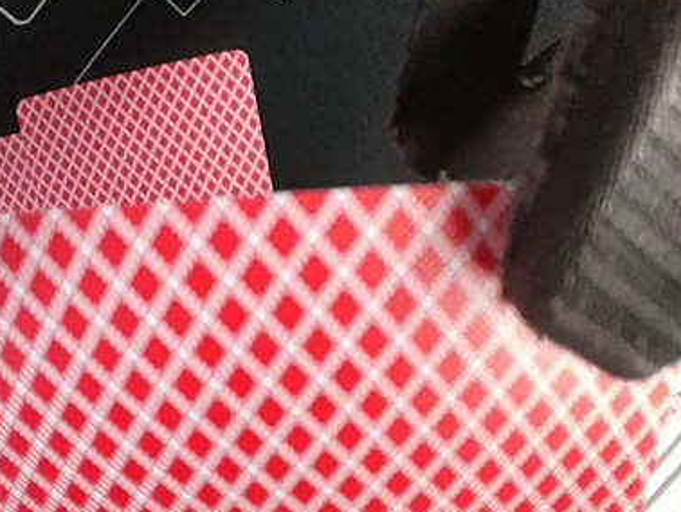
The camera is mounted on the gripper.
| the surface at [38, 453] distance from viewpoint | 0.045 m |
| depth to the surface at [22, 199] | 0.148 m |
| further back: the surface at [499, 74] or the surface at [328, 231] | the surface at [499, 74] |
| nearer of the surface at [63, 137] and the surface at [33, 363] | the surface at [33, 363] |
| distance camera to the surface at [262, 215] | 0.040 m |
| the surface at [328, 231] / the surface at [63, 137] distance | 0.130 m |
